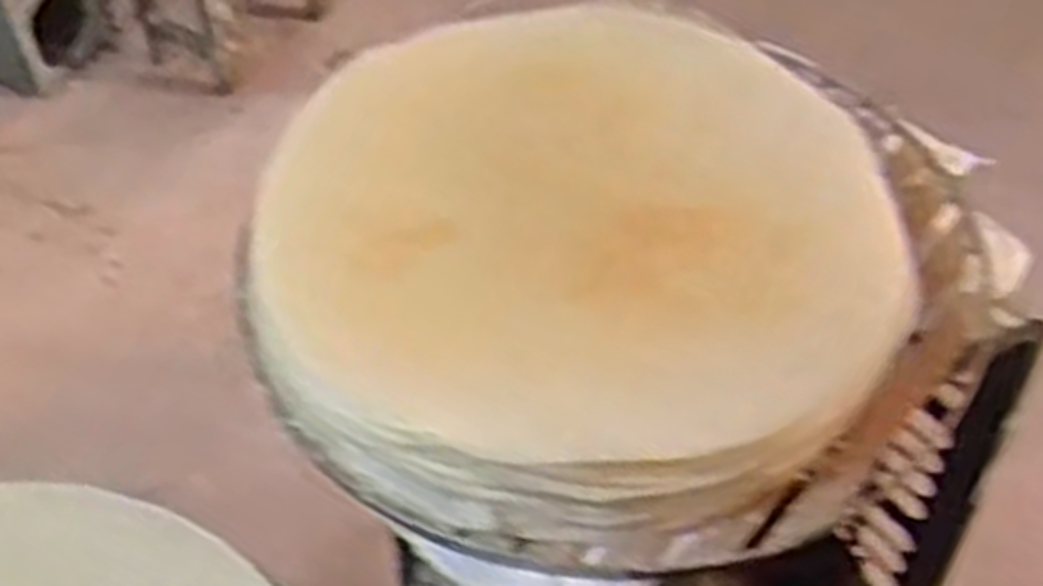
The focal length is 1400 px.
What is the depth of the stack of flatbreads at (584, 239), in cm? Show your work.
Opposite edges: (244, 291), (920, 291)
Physical span: about 41.5 cm
Span in pixels = 920 - 244 = 676 px
Depth = focal length * physical span / span in pixels = 1400 * 41.5 / 676 = 85.9 cm
